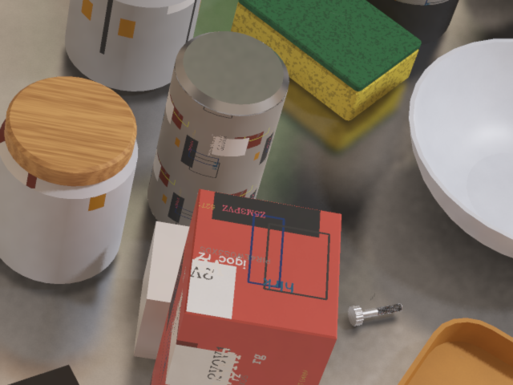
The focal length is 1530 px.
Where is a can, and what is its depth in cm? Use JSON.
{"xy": [216, 123], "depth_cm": 85.4}
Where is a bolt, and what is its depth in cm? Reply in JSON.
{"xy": [361, 314], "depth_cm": 91.1}
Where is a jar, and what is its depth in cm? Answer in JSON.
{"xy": [65, 179], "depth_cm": 82.4}
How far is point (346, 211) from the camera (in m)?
0.977
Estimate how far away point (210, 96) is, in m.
0.848
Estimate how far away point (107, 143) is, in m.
0.836
